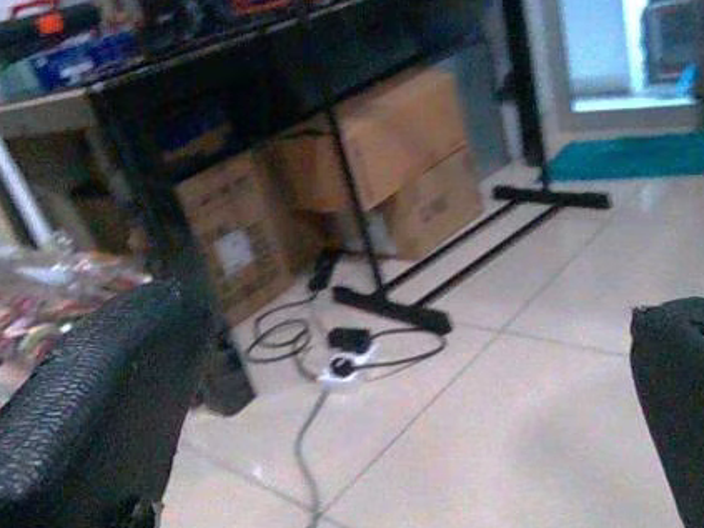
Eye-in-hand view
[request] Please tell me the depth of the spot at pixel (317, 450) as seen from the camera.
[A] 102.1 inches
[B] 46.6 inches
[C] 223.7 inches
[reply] B
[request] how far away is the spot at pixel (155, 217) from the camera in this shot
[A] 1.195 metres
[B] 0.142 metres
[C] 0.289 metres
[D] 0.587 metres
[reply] A
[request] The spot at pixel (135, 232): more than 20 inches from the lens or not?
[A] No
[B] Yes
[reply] B
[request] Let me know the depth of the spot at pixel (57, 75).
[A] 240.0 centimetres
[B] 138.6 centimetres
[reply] B
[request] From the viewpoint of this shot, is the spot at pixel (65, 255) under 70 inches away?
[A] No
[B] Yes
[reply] B
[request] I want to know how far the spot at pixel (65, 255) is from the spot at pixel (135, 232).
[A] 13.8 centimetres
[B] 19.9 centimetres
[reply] A
